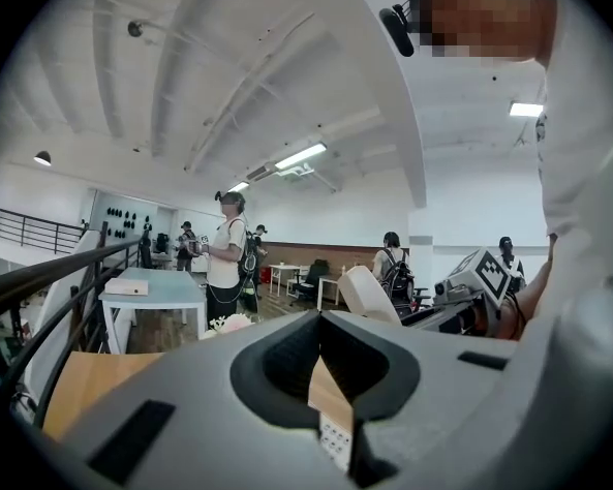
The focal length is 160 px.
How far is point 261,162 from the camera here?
3831 millimetres

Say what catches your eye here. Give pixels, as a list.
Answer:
- keypad [335,440]

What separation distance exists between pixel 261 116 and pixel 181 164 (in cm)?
385.0

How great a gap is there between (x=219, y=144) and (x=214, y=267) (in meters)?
3.522

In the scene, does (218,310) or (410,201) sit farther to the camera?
(410,201)

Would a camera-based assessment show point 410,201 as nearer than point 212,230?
Yes

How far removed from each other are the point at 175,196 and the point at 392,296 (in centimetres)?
639.0

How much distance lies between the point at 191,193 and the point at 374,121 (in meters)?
5.768

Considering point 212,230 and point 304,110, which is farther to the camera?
point 212,230

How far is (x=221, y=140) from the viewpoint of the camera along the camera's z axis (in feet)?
9.750

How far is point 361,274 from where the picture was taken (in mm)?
173

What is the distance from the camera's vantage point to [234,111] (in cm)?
199.9

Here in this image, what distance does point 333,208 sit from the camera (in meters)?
3.799

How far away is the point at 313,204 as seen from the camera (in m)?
4.213

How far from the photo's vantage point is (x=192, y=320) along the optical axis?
1941 mm

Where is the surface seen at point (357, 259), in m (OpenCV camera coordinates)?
(1.118, 0.340, 3.340)

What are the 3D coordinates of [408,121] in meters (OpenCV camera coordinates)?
(0.714, -0.867, 0.777)

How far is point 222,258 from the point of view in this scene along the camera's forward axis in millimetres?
1195
